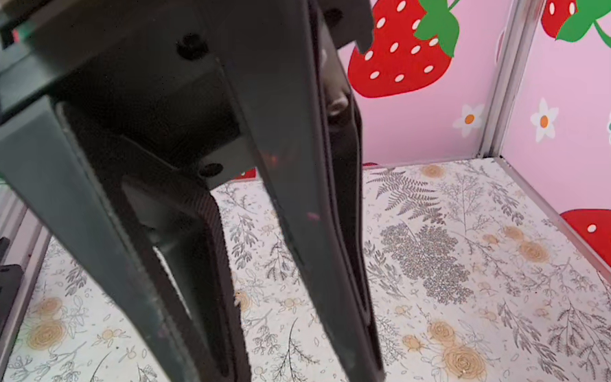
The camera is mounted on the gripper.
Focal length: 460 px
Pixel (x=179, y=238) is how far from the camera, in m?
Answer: Estimated at 0.134 m.
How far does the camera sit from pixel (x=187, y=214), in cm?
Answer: The depth is 13.1 cm.
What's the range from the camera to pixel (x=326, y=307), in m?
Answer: About 0.091 m from the camera.
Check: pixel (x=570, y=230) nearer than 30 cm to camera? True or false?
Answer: false
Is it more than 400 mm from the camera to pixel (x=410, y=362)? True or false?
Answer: true
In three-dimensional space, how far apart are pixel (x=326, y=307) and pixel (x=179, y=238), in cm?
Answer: Straight line: 6.0 cm.
